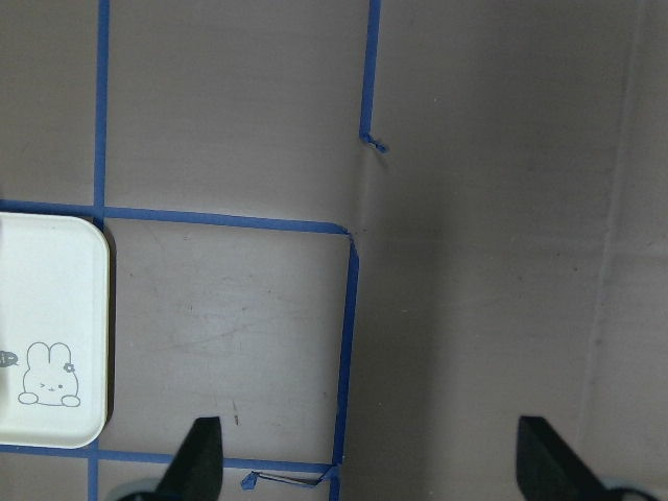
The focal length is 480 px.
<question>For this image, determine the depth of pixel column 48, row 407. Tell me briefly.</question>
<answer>Roughly 47.2 cm from the viewpoint.</answer>
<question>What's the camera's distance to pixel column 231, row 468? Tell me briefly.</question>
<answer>Estimated at 48.3 cm.</answer>
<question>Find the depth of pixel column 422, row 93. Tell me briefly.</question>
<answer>Pixel column 422, row 93 sits about 44.3 cm away.</answer>
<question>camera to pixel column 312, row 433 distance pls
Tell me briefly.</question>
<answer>Somewhere near 48.0 cm.</answer>
